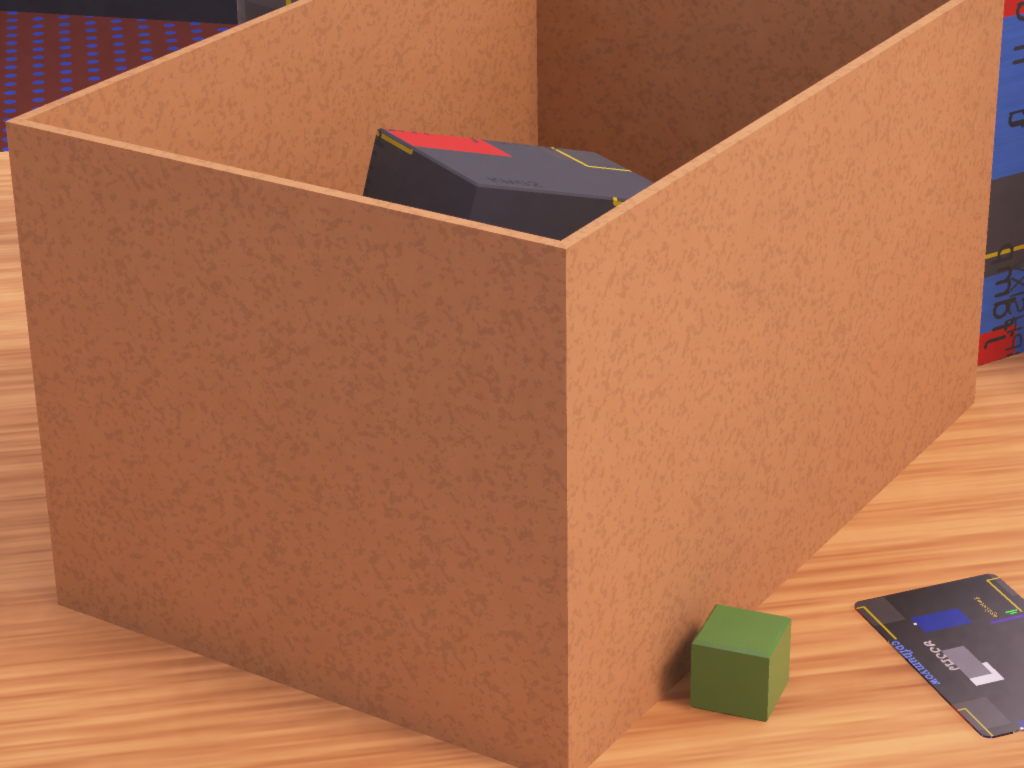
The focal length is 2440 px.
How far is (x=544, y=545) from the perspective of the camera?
2.256ft

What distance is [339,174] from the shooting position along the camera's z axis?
0.892 meters

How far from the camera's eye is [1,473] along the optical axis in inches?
35.54

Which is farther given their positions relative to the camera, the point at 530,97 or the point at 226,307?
the point at 530,97

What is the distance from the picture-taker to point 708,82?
95.1cm

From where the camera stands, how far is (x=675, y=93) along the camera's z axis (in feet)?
3.154

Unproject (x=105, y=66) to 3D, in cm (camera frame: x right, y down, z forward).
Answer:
(-66.6, -52.0, 400.2)

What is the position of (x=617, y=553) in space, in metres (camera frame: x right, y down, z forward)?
(0.031, 0.049, 0.711)

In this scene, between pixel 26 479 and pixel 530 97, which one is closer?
pixel 26 479

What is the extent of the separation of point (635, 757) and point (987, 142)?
292 millimetres

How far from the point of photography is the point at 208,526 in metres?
0.761

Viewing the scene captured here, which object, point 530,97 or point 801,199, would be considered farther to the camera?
point 530,97

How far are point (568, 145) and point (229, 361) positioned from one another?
0.999 ft

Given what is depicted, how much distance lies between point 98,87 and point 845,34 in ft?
0.961

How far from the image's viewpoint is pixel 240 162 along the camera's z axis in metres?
0.840

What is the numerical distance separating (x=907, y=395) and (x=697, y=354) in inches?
7.03

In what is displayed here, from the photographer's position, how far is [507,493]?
0.688 metres
